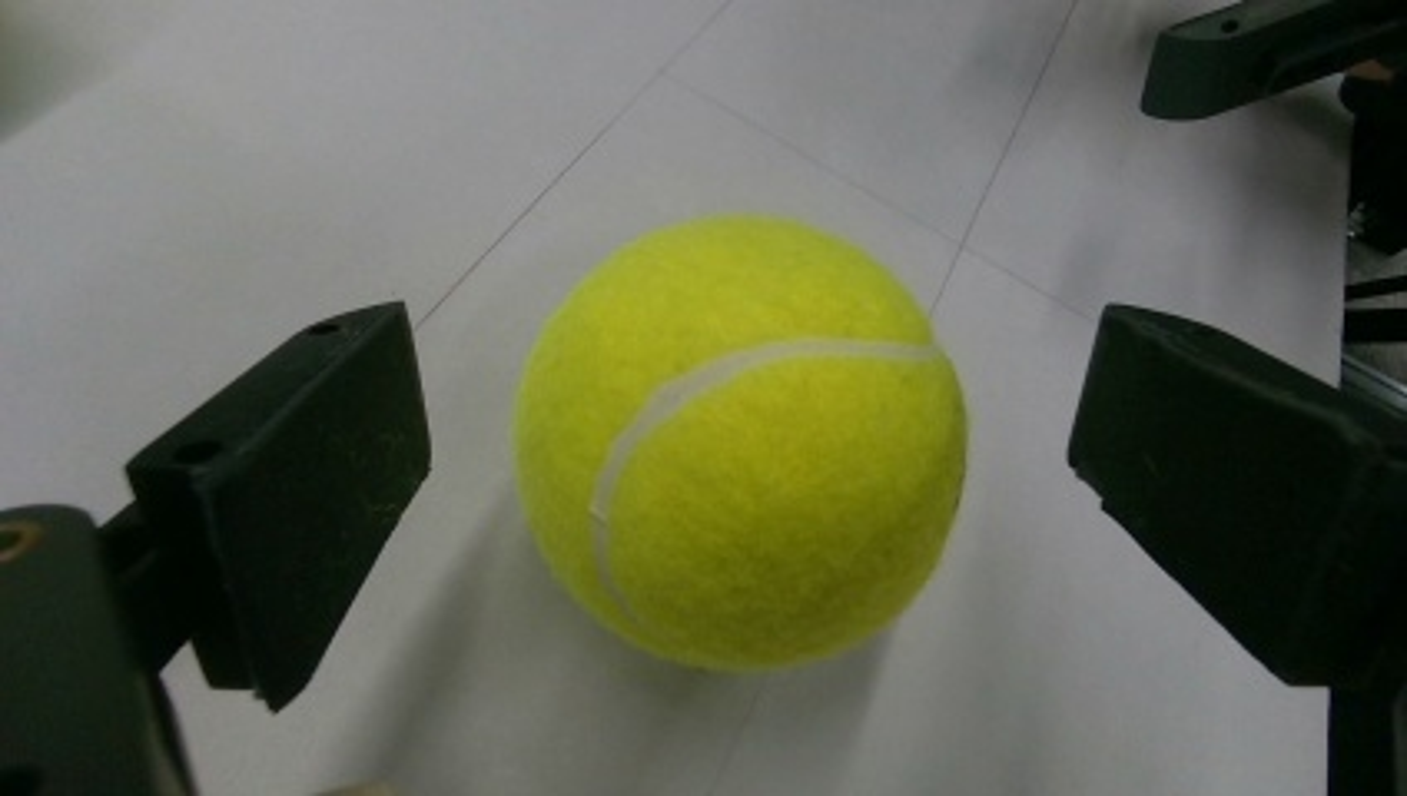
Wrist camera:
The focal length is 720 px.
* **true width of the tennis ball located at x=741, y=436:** 59 mm
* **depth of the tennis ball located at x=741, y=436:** 80 mm
